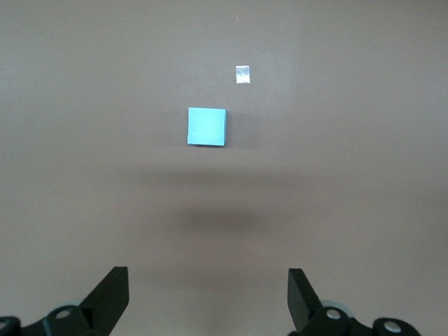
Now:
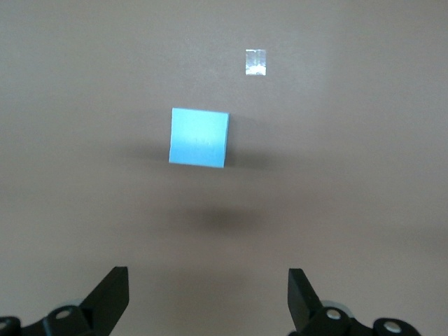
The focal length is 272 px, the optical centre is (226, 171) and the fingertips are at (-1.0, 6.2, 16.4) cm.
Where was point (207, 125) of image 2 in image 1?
[211, 117]
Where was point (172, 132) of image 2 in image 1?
[189, 123]
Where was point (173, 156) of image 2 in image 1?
[190, 139]
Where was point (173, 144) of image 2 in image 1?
[190, 131]
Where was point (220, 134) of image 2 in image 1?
[221, 123]
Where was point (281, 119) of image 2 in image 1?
[263, 112]
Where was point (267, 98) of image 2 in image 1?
[252, 98]
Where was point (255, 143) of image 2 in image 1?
[245, 130]
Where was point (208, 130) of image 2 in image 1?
[212, 121]
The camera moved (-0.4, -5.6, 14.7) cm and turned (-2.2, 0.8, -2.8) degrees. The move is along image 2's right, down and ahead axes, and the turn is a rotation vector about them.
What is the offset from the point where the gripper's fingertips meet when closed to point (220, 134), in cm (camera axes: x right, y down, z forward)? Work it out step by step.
Match in image 1: (221, 123)
Lens distortion: small
With the camera's turn undone = (221, 123) rotated by (2.2, -0.8, 2.8) degrees = (220, 112)
Disparity in y = 112 - 134 = -22 px
Pixels from centre = 112 - 171 = -59 px
Depth = (focal length * move down - pixels from centre * move ahead) / disparity = (272 * (-5.6) - (-59) * 14.7) / (-22) = (-1523.2 - (-867.3)) / (-22) = -655.9 / (-22) = 29.8 cm
Right of the camera = (x - centre x) * depth / focal length = (220 - 226) * 29.8 / 272 = -0.7 cm
Down from the camera = (y - centre y) * depth / focal length = (134 - 171) * 29.8 / 272 = -4.1 cm
Offset = (right, down, depth) - fingertips = (-0.7, -4.1, 29.8) - (-1.0, 6.2, 16.4) = (0.3, -10.3, 13.4) cm
Between the fingers? no
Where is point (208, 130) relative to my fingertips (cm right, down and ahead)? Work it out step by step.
Match in image 1: (212, 121)
Lens distortion: small
With the camera's turn undone = (212, 121) rotated by (2.2, -0.8, 2.8) degrees = (211, 109)
Disparity in y = 109 - 130 = -21 px
Pixels from centre = 109 - 171 = -62 px
Depth = (focal length * move down - pixels from centre * move ahead) / disparity = (272 * (-5.6) - (-62) * 14.7) / (-21) = (-1523.2 - (-911.4)) / (-21) = -611.8 / (-21) = 29.1 cm
Right of the camera = (x - centre x) * depth / focal length = (208 - 226) * 29.1 / 272 = -1.9 cm
Down from the camera = (y - centre y) * depth / focal length = (130 - 171) * 29.1 / 272 = -4.4 cm
Offset = (right, down, depth) - fingertips = (-1.9, -4.4, 29.1) - (-1.0, 6.2, 16.4) = (-0.9, -10.6, 12.7) cm
Between the fingers? no
